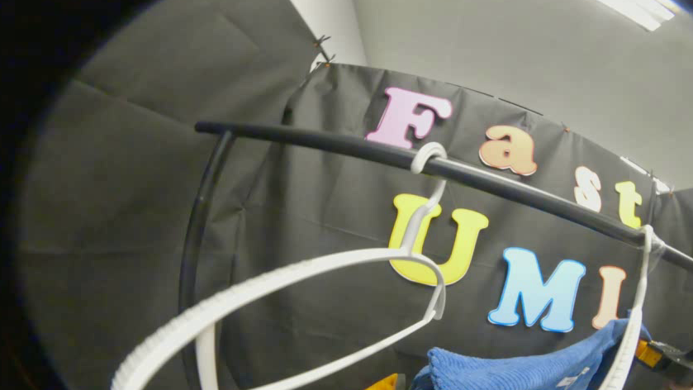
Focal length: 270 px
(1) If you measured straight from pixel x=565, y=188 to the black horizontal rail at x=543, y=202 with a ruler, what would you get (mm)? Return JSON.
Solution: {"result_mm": 1153}
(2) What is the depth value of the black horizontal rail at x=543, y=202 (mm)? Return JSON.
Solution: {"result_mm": 186}
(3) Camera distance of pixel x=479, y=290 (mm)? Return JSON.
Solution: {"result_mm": 840}
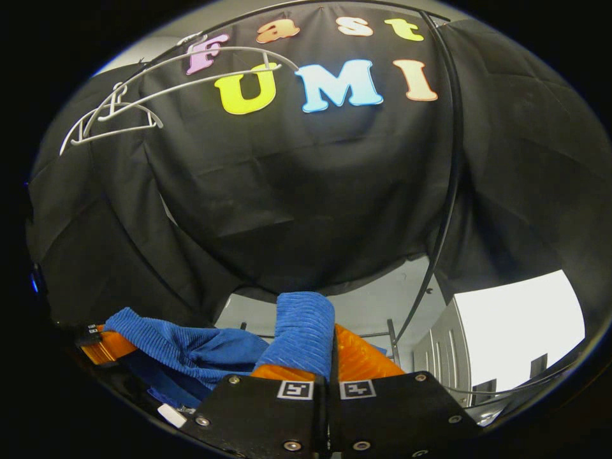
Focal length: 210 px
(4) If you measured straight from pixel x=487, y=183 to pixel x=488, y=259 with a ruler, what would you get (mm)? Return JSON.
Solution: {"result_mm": 422}
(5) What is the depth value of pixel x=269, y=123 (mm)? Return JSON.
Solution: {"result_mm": 747}
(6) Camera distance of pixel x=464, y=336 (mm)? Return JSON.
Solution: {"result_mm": 283}
